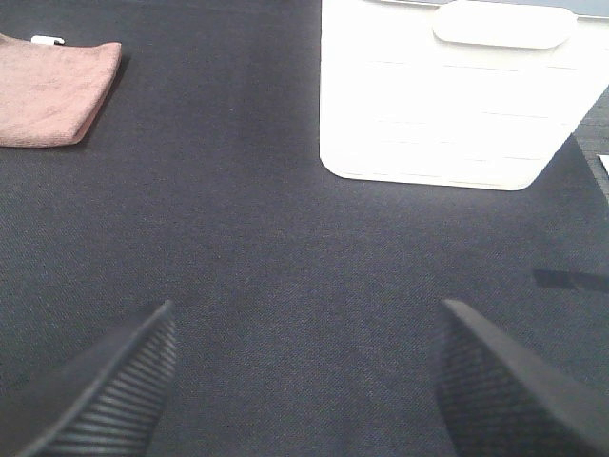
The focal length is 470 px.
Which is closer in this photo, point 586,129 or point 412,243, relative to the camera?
point 412,243

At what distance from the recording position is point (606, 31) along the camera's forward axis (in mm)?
309

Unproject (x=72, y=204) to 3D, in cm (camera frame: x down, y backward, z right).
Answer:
(-0.7, -43.2, -20.9)

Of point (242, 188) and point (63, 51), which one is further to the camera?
point (63, 51)

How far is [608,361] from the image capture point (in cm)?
35.5

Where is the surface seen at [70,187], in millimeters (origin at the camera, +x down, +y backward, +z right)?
(-23, -446, -217)

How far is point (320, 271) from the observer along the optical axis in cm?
39.6

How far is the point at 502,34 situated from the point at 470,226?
0.18 metres

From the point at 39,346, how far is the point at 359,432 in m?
0.23

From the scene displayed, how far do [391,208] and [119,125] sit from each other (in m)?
0.30

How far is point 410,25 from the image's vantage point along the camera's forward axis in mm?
318

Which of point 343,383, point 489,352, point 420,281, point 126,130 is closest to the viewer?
point 489,352

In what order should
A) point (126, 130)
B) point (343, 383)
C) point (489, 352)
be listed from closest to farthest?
point (489, 352) < point (343, 383) < point (126, 130)

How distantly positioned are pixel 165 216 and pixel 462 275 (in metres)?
0.26

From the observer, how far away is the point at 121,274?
0.39 meters

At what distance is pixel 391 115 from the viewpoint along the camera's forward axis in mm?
387

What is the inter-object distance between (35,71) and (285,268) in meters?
0.38

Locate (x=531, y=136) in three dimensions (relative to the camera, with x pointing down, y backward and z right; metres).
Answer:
(-0.062, -0.394, 0.186)

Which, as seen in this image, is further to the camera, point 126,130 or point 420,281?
point 126,130

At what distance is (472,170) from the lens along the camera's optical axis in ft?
1.44

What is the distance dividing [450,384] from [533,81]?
0.30 m

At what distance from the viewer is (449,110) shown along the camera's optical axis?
0.38 metres

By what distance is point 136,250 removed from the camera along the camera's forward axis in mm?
402
